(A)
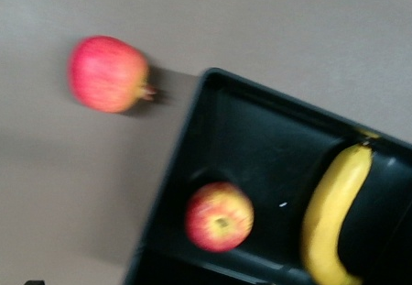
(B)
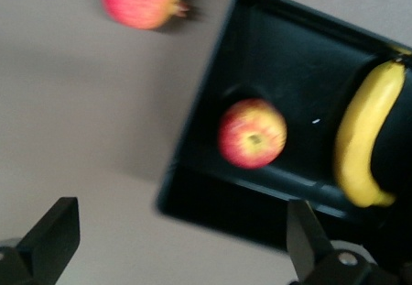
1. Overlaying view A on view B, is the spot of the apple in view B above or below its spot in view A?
above
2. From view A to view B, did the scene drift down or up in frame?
up
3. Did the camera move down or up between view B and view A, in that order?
up
